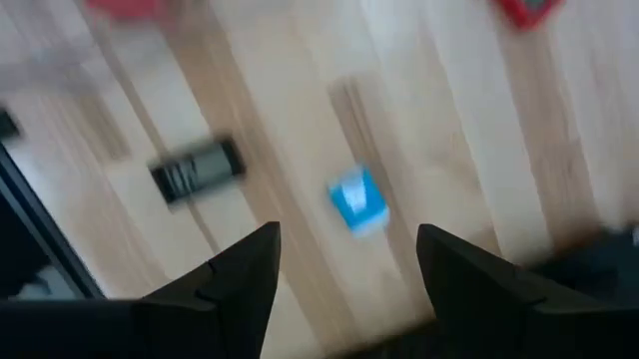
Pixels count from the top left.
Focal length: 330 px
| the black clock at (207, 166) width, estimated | 3.1 cm |
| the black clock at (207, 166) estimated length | 6.3 cm |
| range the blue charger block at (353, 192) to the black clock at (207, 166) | 10.8 cm |
